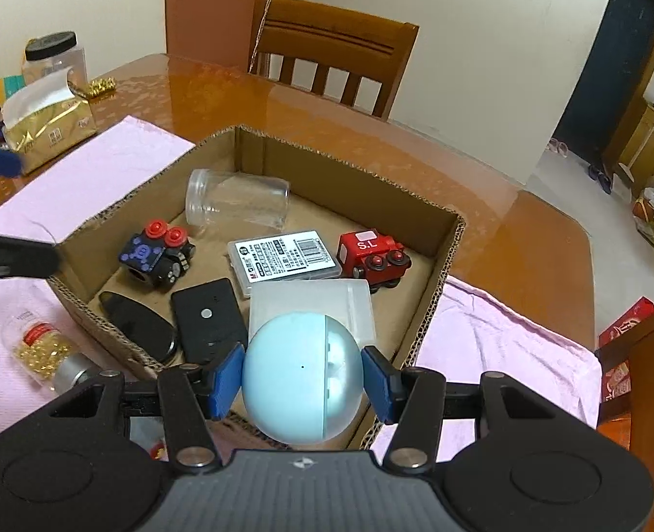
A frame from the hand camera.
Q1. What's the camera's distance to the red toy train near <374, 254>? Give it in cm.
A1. 30.5 cm.

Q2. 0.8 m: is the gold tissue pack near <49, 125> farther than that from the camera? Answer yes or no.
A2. No.

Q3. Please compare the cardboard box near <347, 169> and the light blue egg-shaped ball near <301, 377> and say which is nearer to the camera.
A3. The light blue egg-shaped ball.

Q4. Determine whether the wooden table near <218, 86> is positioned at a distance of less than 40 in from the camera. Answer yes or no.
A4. Yes.

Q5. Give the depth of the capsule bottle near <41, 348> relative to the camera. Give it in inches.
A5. 7.7 in.

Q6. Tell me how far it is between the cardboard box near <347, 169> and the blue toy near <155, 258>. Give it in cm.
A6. 19.1 cm.

